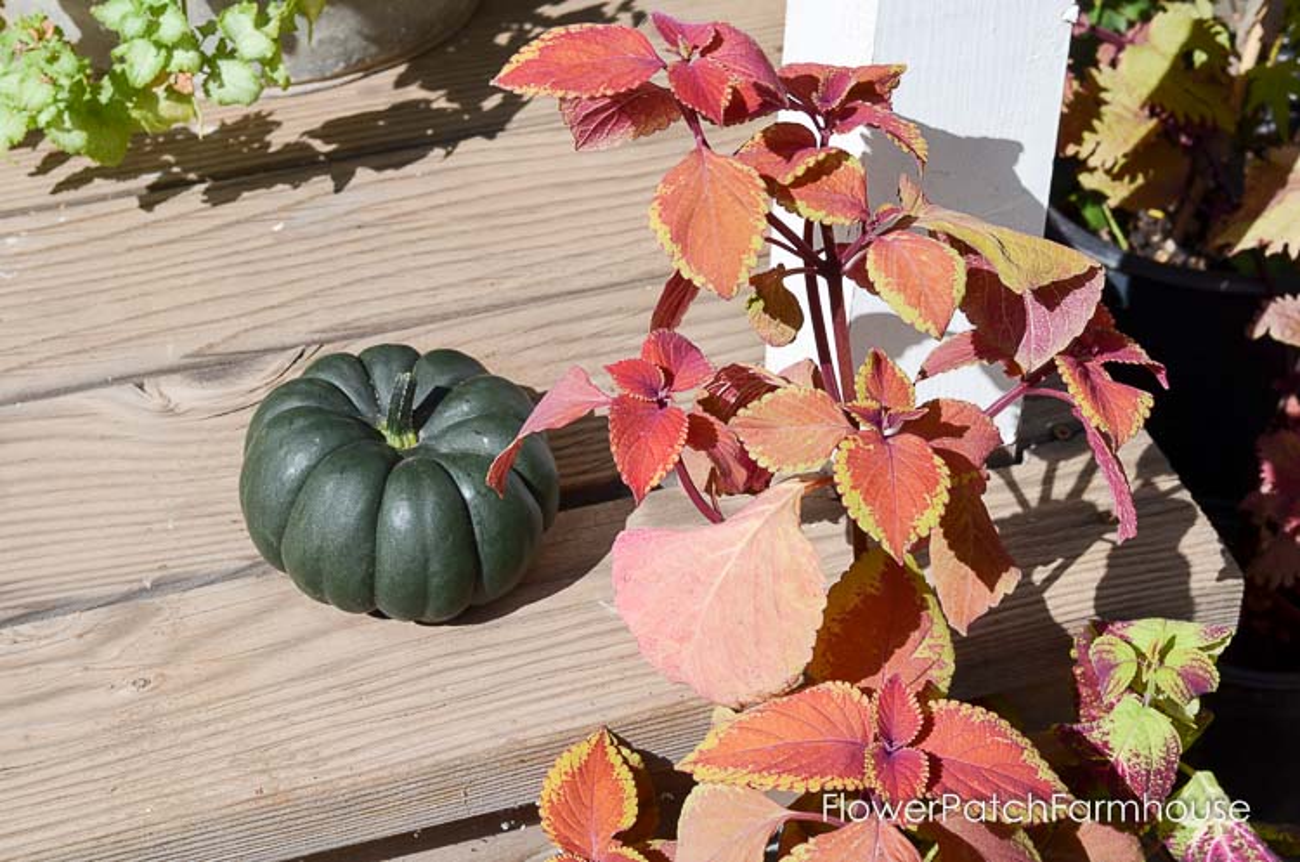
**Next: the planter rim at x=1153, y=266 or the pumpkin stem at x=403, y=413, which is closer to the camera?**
pumpkin stem

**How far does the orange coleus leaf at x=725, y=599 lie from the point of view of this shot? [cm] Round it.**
91

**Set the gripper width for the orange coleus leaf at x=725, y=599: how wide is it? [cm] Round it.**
8

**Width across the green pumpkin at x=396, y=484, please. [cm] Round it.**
16

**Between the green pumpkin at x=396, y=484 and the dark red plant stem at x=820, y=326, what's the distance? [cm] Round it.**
23

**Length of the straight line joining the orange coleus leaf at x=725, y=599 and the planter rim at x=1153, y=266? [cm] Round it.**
58

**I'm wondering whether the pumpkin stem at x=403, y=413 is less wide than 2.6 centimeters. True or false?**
true

